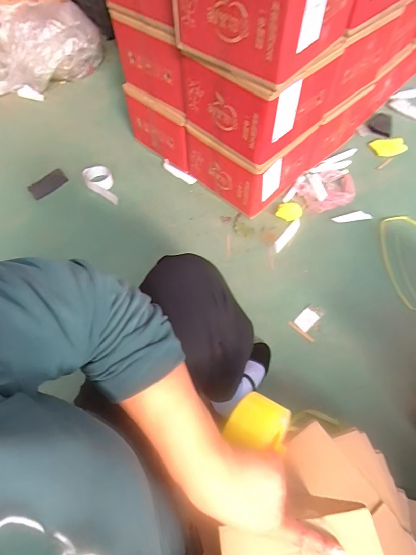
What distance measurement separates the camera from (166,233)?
1.089m

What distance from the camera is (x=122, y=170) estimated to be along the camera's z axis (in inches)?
51.86

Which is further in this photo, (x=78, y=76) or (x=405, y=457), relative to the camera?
(x=78, y=76)

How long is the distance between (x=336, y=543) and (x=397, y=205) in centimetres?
105.7

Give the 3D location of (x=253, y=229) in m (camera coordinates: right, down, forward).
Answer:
(0.147, -0.154, 1.060)

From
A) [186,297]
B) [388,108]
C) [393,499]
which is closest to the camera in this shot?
[186,297]

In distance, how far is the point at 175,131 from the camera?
104.2 cm

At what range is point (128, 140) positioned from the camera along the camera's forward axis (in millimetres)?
1333

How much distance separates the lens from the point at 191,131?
0.987 meters

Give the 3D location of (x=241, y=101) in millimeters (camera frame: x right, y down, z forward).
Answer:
(78, -413, 774)

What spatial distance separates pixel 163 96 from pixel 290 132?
43.3 cm

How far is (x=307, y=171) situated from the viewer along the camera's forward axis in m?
1.152

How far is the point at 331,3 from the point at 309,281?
636mm

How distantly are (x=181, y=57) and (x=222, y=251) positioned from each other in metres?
0.518

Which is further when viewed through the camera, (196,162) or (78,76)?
(78,76)

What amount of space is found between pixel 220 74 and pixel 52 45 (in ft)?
3.398

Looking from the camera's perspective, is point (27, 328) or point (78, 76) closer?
point (27, 328)

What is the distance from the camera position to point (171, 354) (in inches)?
12.37

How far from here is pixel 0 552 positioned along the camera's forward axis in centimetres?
15.0

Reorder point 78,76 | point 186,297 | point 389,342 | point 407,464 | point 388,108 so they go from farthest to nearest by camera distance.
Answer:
point 78,76 → point 388,108 → point 389,342 → point 407,464 → point 186,297

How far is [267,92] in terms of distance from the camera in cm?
69.8

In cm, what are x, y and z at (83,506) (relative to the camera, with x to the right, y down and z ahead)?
(-7.0, 13.0, 18.6)

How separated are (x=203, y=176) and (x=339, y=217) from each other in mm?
463
